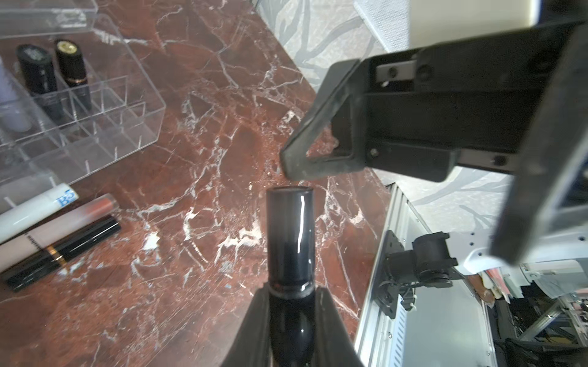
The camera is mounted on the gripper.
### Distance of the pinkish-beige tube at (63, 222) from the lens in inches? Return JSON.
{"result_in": 7.6}

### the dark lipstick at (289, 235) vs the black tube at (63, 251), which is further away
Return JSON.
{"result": "black tube"}

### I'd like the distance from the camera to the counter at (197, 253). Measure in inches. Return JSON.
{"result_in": 10.5}

